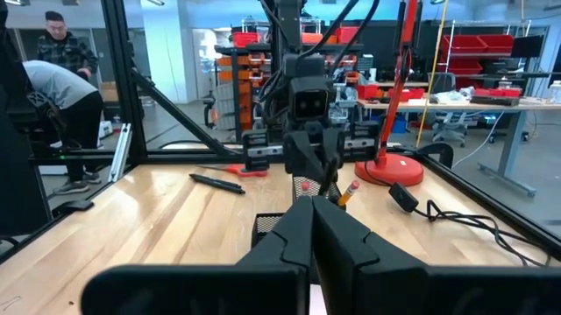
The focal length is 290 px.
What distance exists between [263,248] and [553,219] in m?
2.762

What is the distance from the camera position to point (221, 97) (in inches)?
109.01

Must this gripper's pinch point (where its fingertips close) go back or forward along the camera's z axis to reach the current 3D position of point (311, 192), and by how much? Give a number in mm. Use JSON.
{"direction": "forward", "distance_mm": 257}

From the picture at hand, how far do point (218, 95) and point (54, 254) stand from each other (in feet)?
8.281

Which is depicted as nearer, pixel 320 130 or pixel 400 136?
pixel 320 130

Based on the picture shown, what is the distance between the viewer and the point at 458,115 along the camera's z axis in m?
3.628

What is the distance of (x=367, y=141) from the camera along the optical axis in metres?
0.379

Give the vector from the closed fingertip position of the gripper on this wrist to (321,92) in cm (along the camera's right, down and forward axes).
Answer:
(3.9, -10.2, 24.8)

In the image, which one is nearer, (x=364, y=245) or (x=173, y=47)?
(x=364, y=245)

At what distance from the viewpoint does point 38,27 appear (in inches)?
154.89

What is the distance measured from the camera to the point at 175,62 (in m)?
4.674

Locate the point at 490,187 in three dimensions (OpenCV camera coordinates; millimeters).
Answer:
(1855, 264, 2482)

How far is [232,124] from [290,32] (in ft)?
7.601

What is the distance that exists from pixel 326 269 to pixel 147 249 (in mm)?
387

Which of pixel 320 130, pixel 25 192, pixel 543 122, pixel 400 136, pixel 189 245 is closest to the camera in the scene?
pixel 320 130

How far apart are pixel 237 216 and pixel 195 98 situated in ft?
15.602

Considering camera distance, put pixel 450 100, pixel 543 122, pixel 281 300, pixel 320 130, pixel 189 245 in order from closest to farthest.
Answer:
pixel 281 300
pixel 320 130
pixel 189 245
pixel 450 100
pixel 543 122

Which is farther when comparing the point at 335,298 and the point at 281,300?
the point at 335,298

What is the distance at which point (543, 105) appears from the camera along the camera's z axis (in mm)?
2159

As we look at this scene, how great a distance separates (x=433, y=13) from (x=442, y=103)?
2.803 metres

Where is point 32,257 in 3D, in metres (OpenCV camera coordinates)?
(-0.338, 0.136, 0.379)

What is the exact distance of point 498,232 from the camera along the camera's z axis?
1.324ft

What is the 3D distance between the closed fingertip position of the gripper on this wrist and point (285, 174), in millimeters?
559

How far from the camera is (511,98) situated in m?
2.200

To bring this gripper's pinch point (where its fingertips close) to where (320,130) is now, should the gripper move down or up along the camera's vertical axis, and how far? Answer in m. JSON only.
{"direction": "up", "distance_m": 0.054}

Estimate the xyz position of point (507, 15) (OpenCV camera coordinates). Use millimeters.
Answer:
(3407, -2162, 4218)

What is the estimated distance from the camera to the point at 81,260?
1.225 feet
